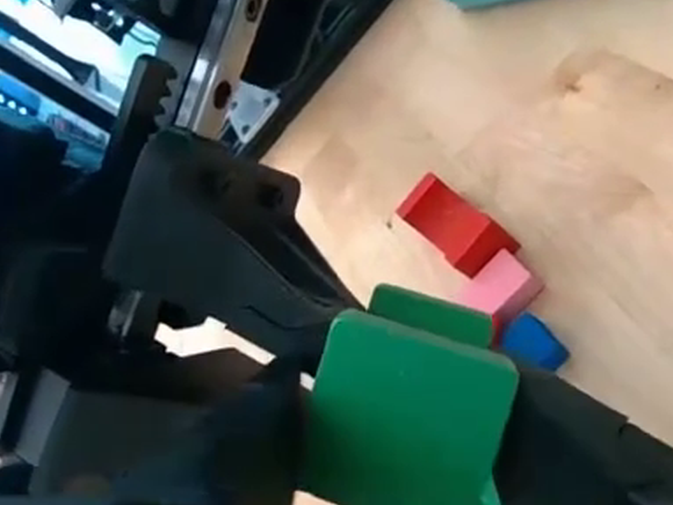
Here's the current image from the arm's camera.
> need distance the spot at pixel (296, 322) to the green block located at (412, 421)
1.3 inches.
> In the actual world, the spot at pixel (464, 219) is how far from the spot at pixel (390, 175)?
4.1 inches.
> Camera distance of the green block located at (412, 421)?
3.4 inches.
